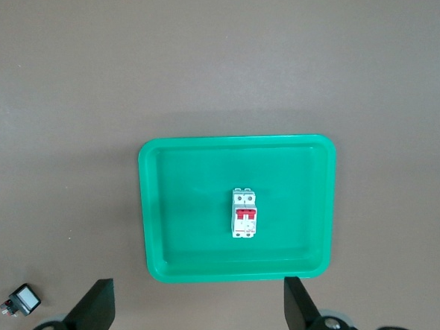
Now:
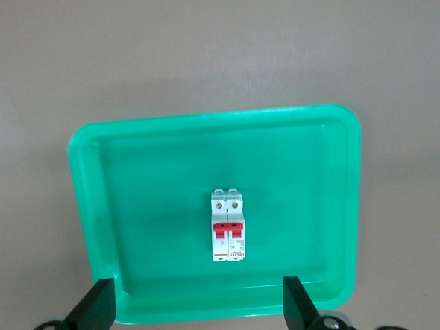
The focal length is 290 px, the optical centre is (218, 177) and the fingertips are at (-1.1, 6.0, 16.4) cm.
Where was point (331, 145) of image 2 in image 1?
[316, 161]
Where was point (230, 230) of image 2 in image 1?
[247, 214]
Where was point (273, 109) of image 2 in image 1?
[278, 135]
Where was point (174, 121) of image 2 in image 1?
[212, 140]
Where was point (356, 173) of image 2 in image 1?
[332, 183]
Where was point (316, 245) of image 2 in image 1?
[303, 231]
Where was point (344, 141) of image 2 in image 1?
[325, 159]
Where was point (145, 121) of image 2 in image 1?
[194, 139]
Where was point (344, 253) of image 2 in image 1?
[322, 237]
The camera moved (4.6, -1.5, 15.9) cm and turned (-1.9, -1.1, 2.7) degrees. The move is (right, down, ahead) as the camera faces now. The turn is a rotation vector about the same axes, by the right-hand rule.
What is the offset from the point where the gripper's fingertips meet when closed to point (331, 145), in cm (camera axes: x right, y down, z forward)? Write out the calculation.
Match in image 1: (316, 161)
Lens distortion: small, but the parallax is too slight for a reliable depth
Depth ≈ 34.9 cm
Right of the camera ≈ 13.8 cm
Down from the camera ≈ -3.9 cm
Offset = (right, down, depth) - fingertips = (13.8, -3.9, 34.9) - (-1.1, 6.0, 16.4) = (14.9, -9.9, 18.5) cm
Between the fingers? no
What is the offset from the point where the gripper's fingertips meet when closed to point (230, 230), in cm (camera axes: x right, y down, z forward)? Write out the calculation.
Match in image 1: (247, 214)
Lens distortion: small
With the camera's turn undone = (247, 214) rotated by (1.9, 1.1, -2.7) degrees = (254, 203)
Shift in y = 203 - 230 = -27 px
Pixels from centre = 203 - 177 = 26 px
Depth = (focal length · move down - pixels from centre · move ahead) / shift = (290 · (-1.5) - 26 · 15.9) / (-27) = (-435 - 413.4) / (-27) = -848.4 / (-27) = 31.4 cm
Right of the camera = (x - centre x) · depth / focal length = (230 - 218) · 31.4 / 290 = 1.3 cm
Down from the camera = (y - centre y) · depth / focal length = (230 - 177) · 31.4 / 290 = 5.7 cm
Offset = (right, down, depth) - fingertips = (1.3, 5.7, 31.4) - (-1.1, 6.0, 16.4) = (2.4, -0.3, 15.0) cm
Between the fingers? no
